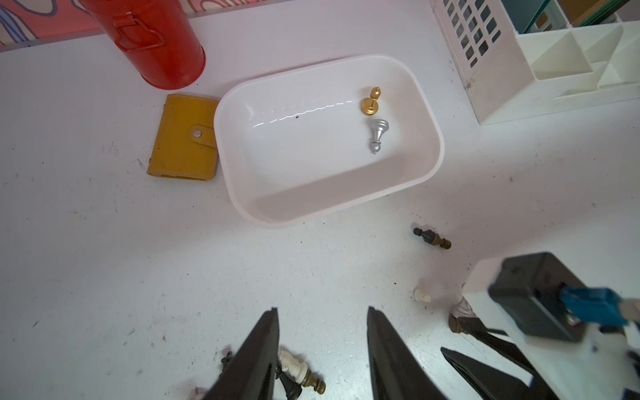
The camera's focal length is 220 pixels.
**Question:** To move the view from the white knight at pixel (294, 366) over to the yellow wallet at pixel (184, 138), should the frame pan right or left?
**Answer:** left

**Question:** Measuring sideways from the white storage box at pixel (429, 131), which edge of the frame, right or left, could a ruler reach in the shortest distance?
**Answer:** right

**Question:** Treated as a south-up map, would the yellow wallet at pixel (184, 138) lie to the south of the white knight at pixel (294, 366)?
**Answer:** yes

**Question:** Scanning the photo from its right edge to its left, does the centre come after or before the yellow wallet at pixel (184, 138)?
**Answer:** before

